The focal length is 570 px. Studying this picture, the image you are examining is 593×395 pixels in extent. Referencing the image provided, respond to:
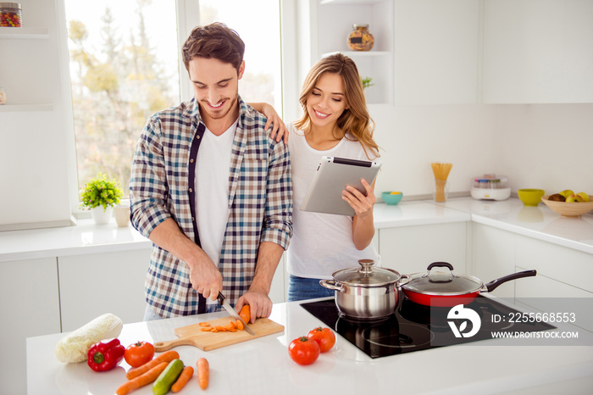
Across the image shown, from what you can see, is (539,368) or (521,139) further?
(521,139)

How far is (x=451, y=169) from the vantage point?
3.70 metres

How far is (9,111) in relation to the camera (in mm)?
2734

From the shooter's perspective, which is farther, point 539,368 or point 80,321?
point 80,321

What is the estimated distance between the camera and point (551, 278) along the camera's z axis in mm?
2648

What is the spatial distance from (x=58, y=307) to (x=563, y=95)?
2647 mm

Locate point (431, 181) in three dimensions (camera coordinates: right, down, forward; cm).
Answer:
(88, -10, 372)

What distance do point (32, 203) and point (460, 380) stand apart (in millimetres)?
2481

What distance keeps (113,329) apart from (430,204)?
2.47 metres

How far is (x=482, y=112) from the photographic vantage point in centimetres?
377

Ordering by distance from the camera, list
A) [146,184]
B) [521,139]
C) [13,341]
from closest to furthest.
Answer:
[146,184] < [13,341] < [521,139]

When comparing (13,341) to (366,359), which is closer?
(366,359)

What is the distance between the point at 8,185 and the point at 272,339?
6.78ft

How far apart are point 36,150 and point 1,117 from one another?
225mm

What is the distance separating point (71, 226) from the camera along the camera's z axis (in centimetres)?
306

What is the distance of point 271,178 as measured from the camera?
1825 millimetres

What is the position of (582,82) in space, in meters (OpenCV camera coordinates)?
(1.38, -0.56, 2.77)

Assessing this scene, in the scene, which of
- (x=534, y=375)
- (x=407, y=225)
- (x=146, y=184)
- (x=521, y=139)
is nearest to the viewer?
(x=534, y=375)

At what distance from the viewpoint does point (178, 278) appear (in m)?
1.74

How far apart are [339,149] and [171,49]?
168 centimetres

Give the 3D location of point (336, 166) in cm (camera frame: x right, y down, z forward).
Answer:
(12, -9, 171)

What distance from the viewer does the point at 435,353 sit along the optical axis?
1380 millimetres

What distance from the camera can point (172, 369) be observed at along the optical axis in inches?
48.6
